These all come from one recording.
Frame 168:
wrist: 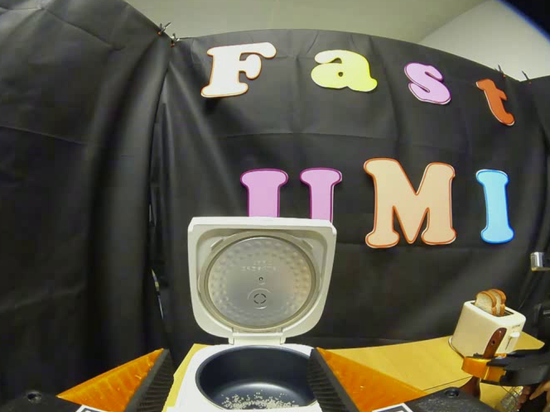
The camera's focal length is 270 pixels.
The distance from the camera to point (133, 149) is 71 centimetres.
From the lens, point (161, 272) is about 77 centimetres away.
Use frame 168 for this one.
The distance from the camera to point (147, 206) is 75 centimetres.
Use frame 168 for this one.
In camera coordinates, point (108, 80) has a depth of 58 centimetres.
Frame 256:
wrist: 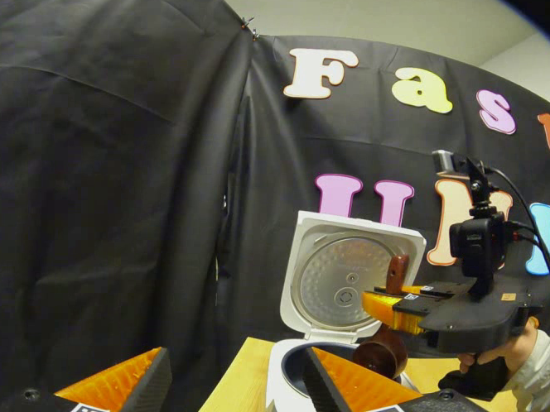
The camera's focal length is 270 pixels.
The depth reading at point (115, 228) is 44 centimetres.
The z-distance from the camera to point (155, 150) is 54 centimetres.
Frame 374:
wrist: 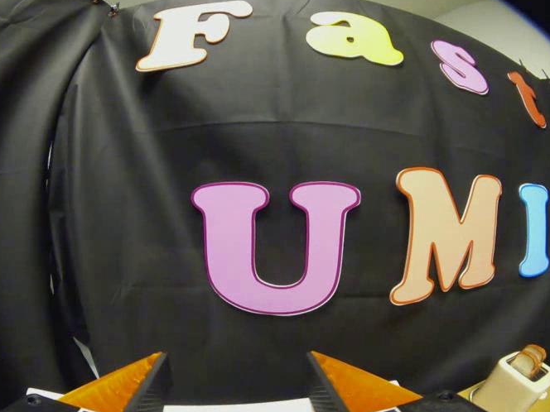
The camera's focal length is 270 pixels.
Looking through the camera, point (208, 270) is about 49 centimetres away.
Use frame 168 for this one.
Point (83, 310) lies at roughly 45 centimetres from the camera.
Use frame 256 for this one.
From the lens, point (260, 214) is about 84 centimetres away.
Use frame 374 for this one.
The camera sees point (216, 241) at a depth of 50 centimetres.
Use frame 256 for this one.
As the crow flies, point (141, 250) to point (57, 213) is 23 centimetres.
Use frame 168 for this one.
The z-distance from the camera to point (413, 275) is 77 centimetres.
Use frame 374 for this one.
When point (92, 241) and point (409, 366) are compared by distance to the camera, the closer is point (92, 241).
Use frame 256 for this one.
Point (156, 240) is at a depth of 56 centimetres.
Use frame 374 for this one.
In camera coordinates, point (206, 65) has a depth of 54 centimetres.
